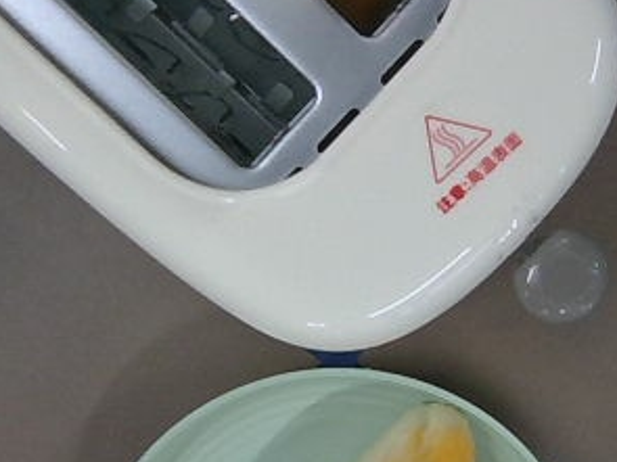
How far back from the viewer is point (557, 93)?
222 mm

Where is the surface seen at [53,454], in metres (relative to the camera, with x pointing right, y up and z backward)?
(-0.103, -0.091, -0.400)

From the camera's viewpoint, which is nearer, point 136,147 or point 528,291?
point 136,147

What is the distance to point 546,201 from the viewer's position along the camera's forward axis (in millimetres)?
228

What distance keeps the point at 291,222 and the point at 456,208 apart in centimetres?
3.9

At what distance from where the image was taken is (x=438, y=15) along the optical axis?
0.742ft

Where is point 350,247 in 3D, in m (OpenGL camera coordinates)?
(0.010, -0.004, -0.230)

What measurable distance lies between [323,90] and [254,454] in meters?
0.197

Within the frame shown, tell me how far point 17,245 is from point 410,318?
0.210m

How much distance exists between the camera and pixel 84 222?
39.1 cm

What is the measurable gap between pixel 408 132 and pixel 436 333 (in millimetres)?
176

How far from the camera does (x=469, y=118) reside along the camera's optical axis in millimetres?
223

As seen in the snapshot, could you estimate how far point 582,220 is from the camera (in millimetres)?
379

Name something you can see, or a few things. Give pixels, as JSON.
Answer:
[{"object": "small clear disc", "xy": [559, 281]}]

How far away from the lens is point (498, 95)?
22.2 centimetres

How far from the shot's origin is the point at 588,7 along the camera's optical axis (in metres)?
0.220

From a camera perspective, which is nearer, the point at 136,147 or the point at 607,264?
the point at 136,147
